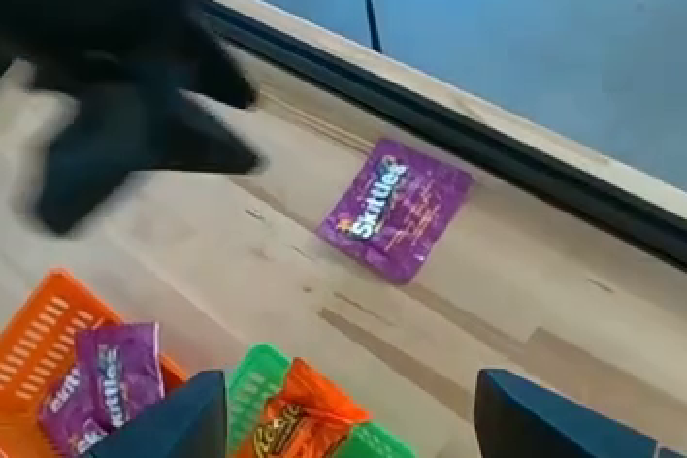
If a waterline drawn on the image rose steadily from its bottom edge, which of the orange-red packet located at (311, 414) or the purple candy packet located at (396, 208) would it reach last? the purple candy packet
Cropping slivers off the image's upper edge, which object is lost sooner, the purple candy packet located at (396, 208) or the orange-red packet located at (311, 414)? the purple candy packet
